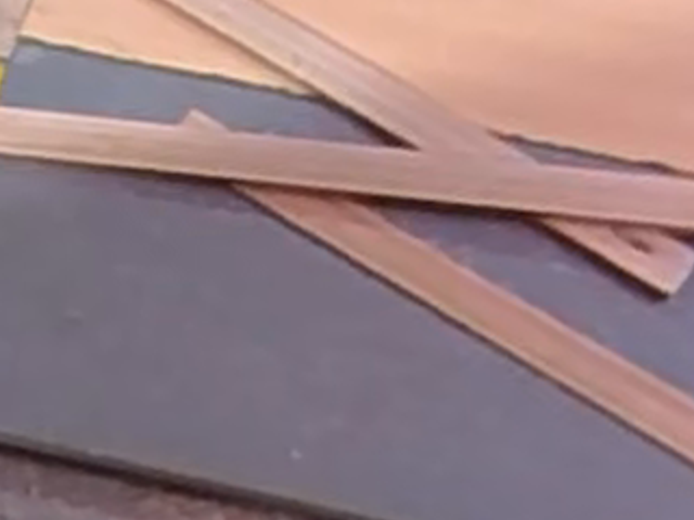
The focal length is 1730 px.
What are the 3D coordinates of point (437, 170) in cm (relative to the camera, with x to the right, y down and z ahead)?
(3.1, -3.1, 59.8)

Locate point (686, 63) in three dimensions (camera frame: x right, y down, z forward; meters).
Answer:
(0.123, -0.072, 0.634)

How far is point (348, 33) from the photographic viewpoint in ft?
2.08

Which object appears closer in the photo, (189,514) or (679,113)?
(189,514)

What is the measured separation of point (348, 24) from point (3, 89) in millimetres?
129

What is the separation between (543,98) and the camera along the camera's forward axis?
621 millimetres

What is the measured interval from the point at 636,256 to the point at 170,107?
6.67 inches

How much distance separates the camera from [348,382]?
0.56 m

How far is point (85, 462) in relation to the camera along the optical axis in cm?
55.1

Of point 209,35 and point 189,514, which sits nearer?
point 189,514

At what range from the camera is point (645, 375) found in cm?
57.3

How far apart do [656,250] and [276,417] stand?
140mm

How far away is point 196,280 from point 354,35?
4.64 inches

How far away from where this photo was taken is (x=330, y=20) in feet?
2.09

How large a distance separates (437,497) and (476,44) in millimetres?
177

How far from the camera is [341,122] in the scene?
0.61 m

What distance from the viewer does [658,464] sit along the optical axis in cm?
56.2

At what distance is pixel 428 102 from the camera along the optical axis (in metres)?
0.61

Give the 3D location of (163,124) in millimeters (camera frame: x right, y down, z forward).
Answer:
(-64, -48, 603)

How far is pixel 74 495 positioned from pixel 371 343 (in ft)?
0.35
